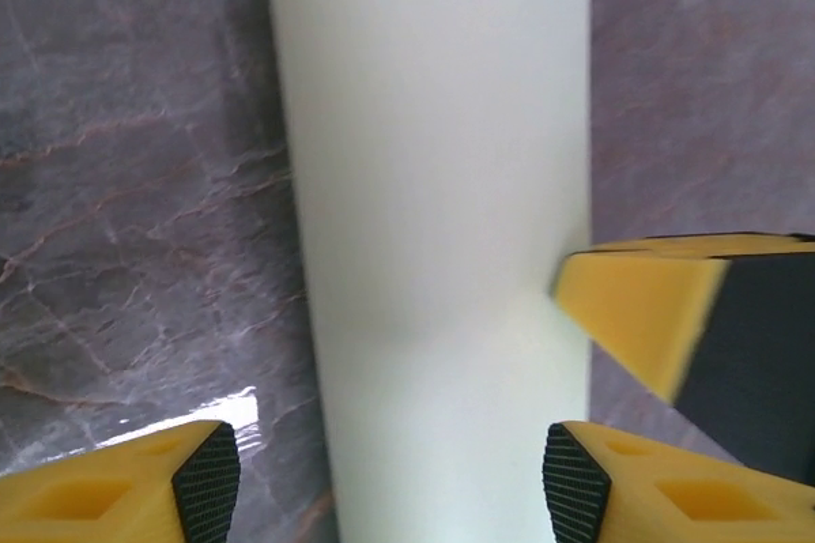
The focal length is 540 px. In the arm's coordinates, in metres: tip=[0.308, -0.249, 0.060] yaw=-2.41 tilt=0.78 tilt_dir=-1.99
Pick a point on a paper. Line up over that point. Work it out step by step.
Paper: pixel (400, 286)
Where the gripper would land: (260, 368)
Gap right in the picture ≈ 0.032 m
Gap up in the picture ≈ 0.017 m
Picture right, in the arm's axes = (cos(yaw), sin(yaw)) = (cos(-2.41), sin(-2.41)) = (-0.744, -0.668)
Picture up, in the arm's axes = (-sin(yaw), cos(yaw)) = (0.668, -0.744)
Move = gap right * picture right + gap up * picture up = 0.032 * (-0.744, -0.668) + 0.017 * (0.668, -0.744) = (-0.012, -0.034) m
New position = tip + move = (0.308, -0.249) + (-0.012, -0.034) = (0.296, -0.283) m
Distance to move = sqrt((-0.012)^2 + (-0.034)^2) = 0.036 m
Lined up already (within 0.02 m)? 0.036 >= 0.02, so no
